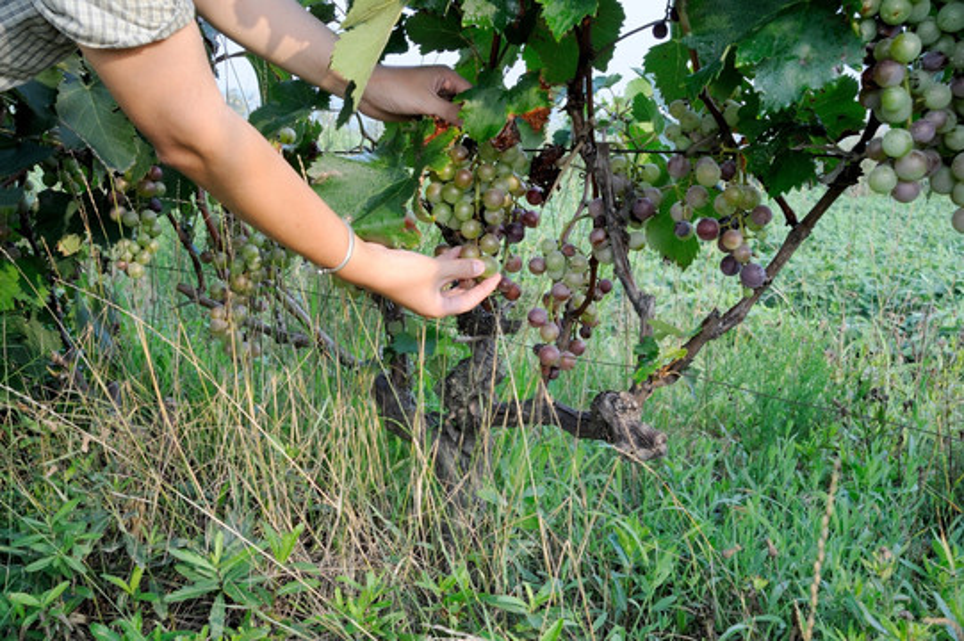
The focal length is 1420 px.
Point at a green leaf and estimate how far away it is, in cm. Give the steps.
Location: (799, 54)
Edges: (754, 77), (850, 29)
Size in pixels = sqrt((850 - 754)^2 + (77 - 29)^2) = 107 px
Actual size ≈ 10.9 cm
Distance = focal length * actual size / size in pixels = 1420 * 10.9 / 107 = 144.7 cm
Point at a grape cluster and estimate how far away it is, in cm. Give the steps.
Location: (704, 191)
Edges: (669, 107), (747, 287)
Size in pixels = sqrt((747 - 669)^2 + (287 - 107)^2) = 196 px
Actual size ≈ 23.8 cm
Distance = focal length * actual size / size in pixels = 1420 * 23.8 / 196 = 172.4 cm
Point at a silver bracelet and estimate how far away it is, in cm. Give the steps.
Location: (346, 255)
Edges: (332, 273), (353, 230)
Size in pixels = sqrt((353 - 332)^2 + (273 - 230)^2) = 48 px
Actual size ≈ 5.7 cm
Distance = focal length * actual size / size in pixels = 1420 * 5.7 / 48 = 168.6 cm
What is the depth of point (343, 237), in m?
1.67
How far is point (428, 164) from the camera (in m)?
1.74
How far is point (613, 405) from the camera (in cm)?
185.7
